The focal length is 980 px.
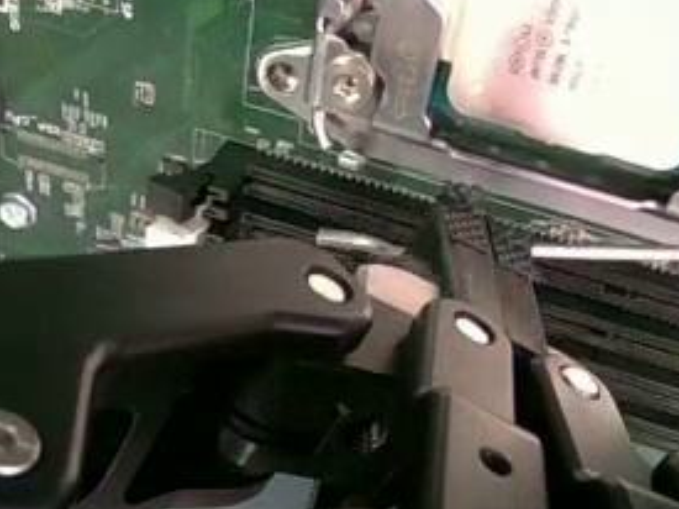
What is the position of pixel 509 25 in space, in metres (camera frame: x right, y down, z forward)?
(0.025, -0.033, 0.144)

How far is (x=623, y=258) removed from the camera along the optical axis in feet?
0.546

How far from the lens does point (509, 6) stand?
143 mm

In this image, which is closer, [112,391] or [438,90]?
[112,391]

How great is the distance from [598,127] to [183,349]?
0.082 m

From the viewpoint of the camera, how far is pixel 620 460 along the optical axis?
11.0 centimetres

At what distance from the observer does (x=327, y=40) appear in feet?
0.517

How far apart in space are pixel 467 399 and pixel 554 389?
21mm

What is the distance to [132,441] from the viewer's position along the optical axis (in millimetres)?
96

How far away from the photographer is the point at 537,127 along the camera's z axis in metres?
0.152

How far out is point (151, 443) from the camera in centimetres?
9.9

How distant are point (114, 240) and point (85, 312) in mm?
115

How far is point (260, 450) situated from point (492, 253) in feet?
0.182

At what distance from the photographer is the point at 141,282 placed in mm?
97

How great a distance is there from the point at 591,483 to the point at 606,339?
0.268 ft

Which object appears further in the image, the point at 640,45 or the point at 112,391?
the point at 640,45

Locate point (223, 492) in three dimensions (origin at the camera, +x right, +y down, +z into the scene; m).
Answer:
(-0.013, 0.027, 0.109)

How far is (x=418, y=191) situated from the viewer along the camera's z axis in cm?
17.3

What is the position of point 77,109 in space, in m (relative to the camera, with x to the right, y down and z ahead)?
(-0.048, -0.026, 0.186)

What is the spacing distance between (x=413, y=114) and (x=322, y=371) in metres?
0.063
